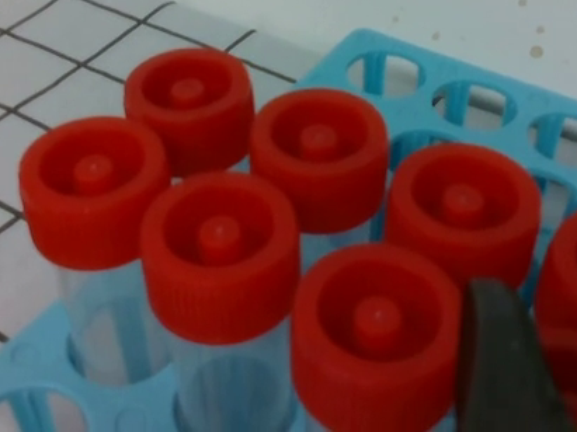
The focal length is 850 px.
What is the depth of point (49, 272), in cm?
27.3
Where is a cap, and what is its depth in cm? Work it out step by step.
Location: (91, 173)
Opposite edges: (24, 211), (169, 175)
Apparent size = √((169 − 24)² + (211 − 175)²) = 149 px
Real size ≈ 2.5 cm
Distance from the camera = focal length × real size ÷ apparent size = 850 × 2.5 ÷ 149 = 14.3 cm
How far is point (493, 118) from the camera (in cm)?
30.6
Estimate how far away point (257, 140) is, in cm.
16.4
